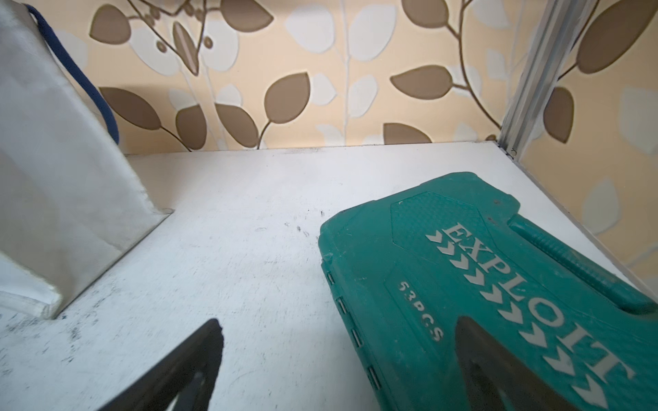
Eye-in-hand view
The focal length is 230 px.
L/R of the green case at (485, 319) w.r.t. gripper: right
lens-to-green case at (485, 319) distance: 14.5 centimeters
